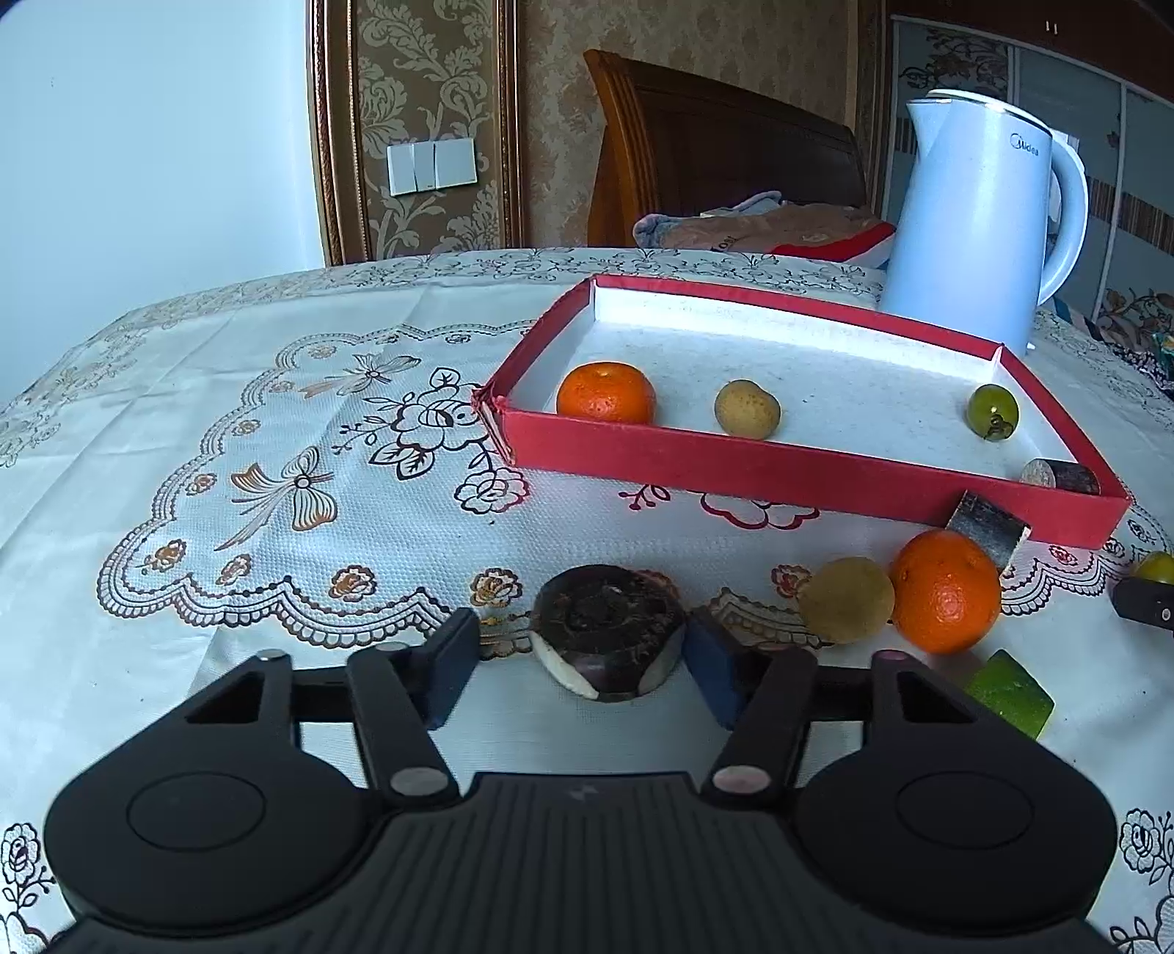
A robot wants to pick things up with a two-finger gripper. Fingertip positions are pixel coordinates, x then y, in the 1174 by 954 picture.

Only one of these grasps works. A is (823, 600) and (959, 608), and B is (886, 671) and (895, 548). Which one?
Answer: B

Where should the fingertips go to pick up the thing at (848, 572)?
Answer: [[888, 551], [902, 671]]

